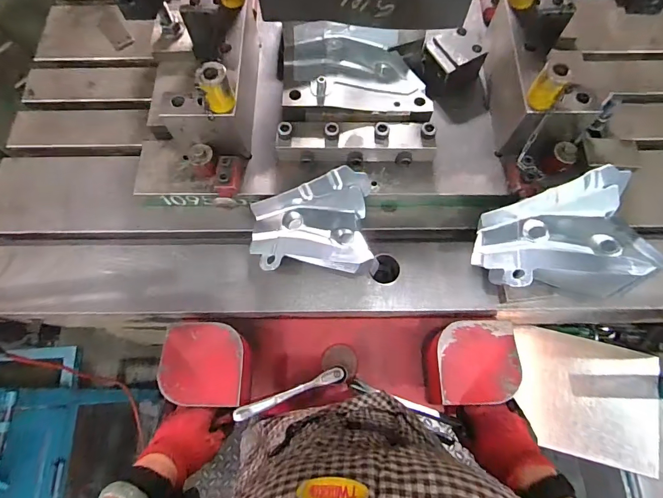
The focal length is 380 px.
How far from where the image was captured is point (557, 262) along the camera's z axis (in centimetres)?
52.8

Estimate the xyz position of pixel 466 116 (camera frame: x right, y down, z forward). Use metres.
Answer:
(0.233, -0.228, 0.656)

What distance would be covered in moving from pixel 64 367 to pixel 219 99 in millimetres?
740

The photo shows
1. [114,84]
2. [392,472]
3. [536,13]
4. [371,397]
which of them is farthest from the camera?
[114,84]

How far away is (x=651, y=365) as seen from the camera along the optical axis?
2.454 ft

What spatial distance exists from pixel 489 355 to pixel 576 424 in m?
0.37

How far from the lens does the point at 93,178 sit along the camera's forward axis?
658mm

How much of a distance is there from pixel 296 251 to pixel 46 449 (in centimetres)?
68.9

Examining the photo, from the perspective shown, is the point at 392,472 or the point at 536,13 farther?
the point at 536,13

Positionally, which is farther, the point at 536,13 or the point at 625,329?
the point at 625,329

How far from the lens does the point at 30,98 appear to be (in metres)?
0.72

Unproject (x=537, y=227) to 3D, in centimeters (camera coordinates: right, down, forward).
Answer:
(29.6, -3.1, 54.7)

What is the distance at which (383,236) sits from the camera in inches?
25.48

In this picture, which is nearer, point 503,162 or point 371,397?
point 371,397

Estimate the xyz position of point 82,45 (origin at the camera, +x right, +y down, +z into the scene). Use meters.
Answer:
(-0.489, -0.401, 0.749)

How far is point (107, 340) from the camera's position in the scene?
1405 mm

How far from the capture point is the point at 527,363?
80.8 cm

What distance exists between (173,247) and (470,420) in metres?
0.53

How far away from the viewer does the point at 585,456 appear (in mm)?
725

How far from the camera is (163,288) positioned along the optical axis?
623 mm

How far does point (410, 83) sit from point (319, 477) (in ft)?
1.91

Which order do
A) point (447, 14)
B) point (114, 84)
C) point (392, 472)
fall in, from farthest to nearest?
point (114, 84), point (447, 14), point (392, 472)

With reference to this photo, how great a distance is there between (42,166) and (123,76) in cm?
25.4
